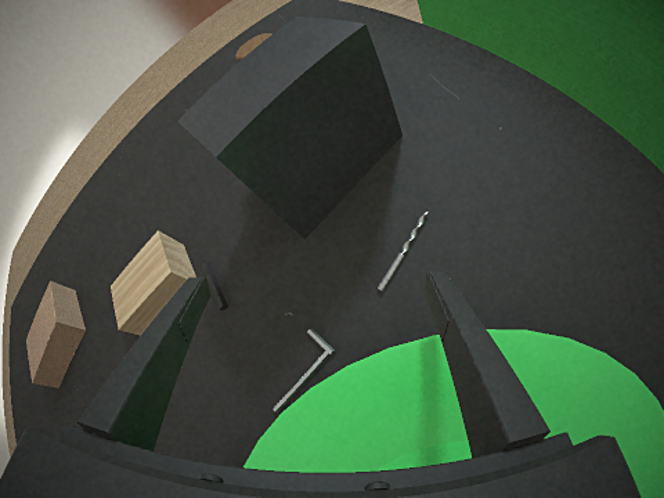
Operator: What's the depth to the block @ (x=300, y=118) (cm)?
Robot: approx. 14.3 centimetres
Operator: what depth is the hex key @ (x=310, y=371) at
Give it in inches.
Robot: approx. 6.5 inches
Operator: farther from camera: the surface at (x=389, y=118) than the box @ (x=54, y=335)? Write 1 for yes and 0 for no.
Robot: 0
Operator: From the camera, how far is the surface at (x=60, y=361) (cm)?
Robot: approx. 25.1 centimetres
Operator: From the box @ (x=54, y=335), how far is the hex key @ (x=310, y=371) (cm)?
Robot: approx. 29.8 centimetres
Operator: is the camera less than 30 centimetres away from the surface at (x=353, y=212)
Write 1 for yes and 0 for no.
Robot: 1
